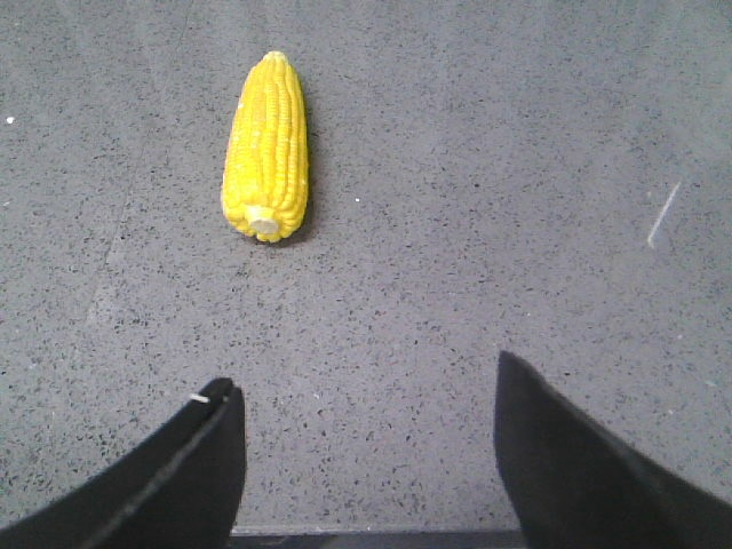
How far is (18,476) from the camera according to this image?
269 mm

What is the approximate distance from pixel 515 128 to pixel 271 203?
0.671 feet

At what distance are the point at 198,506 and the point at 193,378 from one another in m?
0.222

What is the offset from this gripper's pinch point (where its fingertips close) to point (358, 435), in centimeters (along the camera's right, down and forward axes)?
(-0.5, 5.5, 16.4)

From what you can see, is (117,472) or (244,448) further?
(244,448)

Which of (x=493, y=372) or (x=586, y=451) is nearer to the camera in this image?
(x=586, y=451)

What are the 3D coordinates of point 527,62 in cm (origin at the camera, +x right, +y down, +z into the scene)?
(13.9, -16.7, 47.6)

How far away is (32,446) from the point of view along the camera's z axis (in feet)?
0.913

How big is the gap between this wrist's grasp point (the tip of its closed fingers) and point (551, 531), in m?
0.039

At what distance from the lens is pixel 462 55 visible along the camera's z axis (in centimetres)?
48.2

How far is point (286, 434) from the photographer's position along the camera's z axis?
0.282 metres

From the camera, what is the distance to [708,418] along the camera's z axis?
0.936ft

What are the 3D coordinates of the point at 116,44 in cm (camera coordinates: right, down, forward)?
(-21.3, -18.8, 49.2)

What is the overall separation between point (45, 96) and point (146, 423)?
0.984ft

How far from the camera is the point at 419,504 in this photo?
26.1 centimetres

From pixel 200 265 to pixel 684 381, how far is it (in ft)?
0.914

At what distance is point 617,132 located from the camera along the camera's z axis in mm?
421

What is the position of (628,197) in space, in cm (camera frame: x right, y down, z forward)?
(17.8, -4.3, 37.9)

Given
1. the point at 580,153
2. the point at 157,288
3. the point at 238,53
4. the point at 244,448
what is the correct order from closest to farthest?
the point at 244,448
the point at 157,288
the point at 580,153
the point at 238,53

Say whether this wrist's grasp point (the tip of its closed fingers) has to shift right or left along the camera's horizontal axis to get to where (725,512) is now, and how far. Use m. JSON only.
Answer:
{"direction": "right", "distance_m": 0.039}

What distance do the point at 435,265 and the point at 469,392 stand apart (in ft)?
0.276

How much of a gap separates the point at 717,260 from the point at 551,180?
0.364ft

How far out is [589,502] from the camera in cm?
7.6

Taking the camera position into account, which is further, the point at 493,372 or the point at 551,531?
the point at 493,372

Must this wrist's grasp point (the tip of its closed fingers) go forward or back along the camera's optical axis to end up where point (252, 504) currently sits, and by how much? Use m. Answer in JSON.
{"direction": "forward", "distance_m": 0.145}

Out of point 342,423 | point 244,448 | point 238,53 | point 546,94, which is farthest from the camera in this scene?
point 238,53

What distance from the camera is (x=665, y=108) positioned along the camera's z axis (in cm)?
43.7
